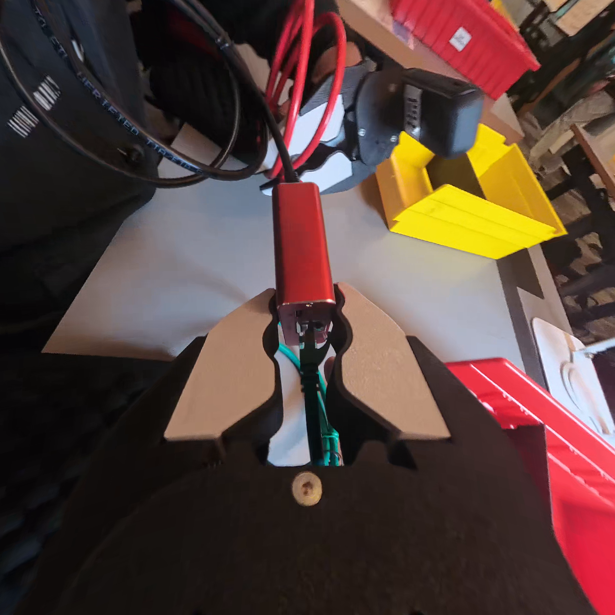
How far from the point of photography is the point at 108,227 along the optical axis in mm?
219

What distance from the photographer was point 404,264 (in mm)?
376

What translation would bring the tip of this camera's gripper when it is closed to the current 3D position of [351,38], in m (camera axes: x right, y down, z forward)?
(0.044, -0.252, 0.106)

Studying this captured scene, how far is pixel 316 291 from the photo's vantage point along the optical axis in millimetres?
99

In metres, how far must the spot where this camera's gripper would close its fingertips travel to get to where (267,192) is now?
0.135

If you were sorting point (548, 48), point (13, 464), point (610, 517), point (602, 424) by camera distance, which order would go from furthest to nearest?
1. point (548, 48)
2. point (602, 424)
3. point (610, 517)
4. point (13, 464)

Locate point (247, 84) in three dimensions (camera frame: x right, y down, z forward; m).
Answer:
(-0.036, -0.136, 0.157)

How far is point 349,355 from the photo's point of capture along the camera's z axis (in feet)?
0.281

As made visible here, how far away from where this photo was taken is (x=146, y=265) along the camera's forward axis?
22.5cm

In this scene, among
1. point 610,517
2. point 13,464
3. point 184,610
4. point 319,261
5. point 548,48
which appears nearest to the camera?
point 184,610

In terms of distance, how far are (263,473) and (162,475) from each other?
0.023 m

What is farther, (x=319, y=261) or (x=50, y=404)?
(x=50, y=404)

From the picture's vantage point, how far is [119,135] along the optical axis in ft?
0.709

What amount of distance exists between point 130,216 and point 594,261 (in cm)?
339.0

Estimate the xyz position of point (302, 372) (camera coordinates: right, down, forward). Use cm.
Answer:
(-0.2, 2.9, 11.6)

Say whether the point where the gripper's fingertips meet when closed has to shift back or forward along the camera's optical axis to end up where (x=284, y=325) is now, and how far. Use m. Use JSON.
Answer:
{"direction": "back", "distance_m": 0.031}

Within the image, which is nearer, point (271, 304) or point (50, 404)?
point (271, 304)

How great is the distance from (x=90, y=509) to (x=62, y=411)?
5.86 inches

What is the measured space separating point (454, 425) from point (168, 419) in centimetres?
7.2

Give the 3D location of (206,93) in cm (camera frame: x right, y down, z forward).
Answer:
(-12.2, -25.8, 31.1)

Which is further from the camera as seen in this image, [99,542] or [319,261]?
[319,261]

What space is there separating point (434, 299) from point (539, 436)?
7.49 inches

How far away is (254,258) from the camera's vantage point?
0.275 m

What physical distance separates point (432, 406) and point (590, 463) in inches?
12.80

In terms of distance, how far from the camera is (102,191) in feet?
0.682

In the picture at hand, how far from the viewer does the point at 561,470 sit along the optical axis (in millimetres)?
275

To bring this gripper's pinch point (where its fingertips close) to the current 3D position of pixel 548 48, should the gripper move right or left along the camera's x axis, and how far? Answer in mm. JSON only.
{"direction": "right", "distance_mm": 2363}
